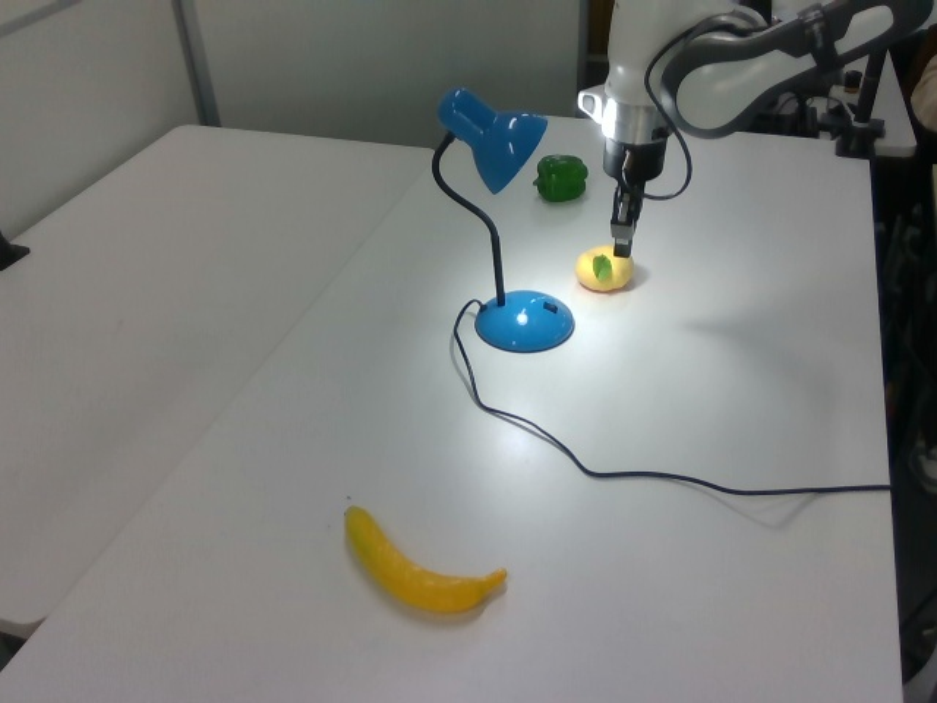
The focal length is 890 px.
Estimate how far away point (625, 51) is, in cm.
98.6
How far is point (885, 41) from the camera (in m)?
0.84
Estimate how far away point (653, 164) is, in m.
1.08
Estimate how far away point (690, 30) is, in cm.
97.2
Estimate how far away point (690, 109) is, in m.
0.91
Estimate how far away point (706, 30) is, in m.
0.94
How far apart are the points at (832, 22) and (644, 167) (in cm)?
28.1
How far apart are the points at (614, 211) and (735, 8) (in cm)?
28.0
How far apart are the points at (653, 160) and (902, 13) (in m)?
0.32
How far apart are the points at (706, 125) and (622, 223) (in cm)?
20.4
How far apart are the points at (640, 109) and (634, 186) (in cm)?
10.4
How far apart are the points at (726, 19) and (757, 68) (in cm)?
10.4
